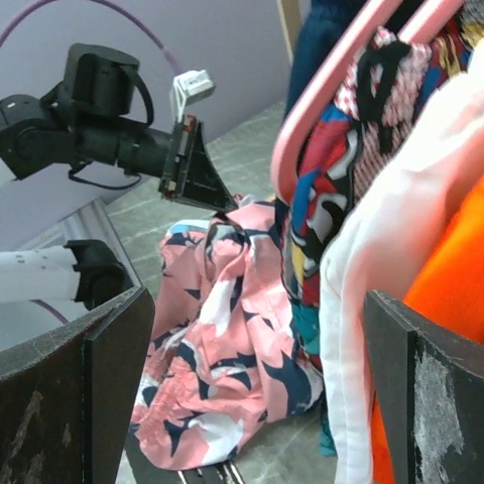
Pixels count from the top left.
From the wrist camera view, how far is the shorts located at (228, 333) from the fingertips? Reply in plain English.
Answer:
The gap from the gripper tips to the shorts located at (228, 333) is around 15.1 in.
